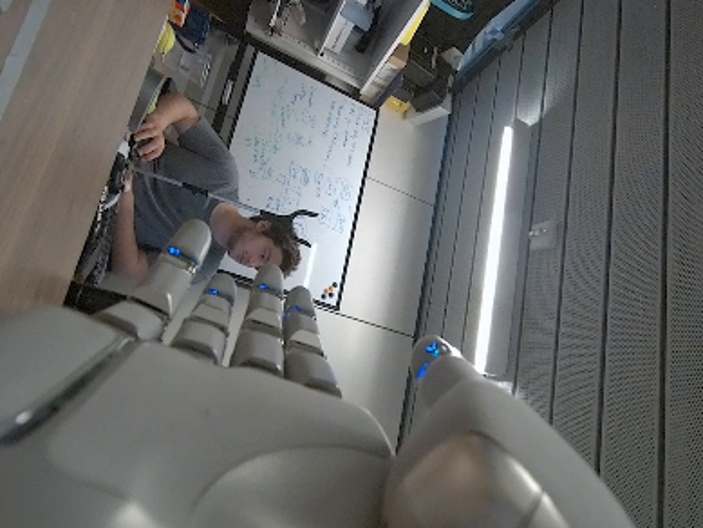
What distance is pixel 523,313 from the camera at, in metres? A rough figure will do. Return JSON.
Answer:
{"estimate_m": 1.91}
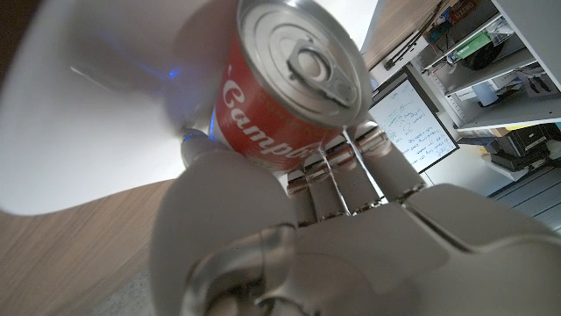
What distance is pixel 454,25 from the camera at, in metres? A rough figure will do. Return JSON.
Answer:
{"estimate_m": 1.73}
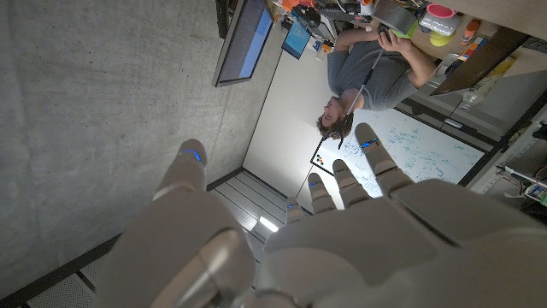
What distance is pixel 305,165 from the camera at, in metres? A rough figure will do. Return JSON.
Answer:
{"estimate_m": 2.42}
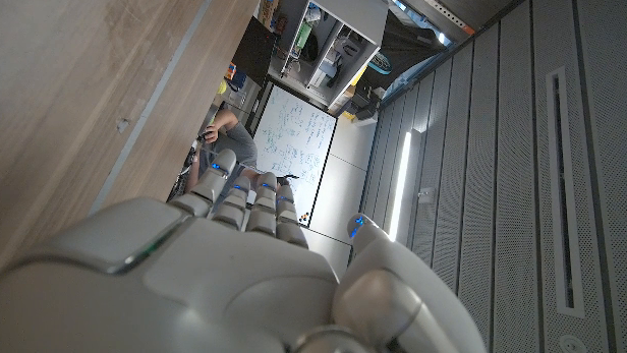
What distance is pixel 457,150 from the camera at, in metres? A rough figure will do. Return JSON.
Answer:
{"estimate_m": 1.79}
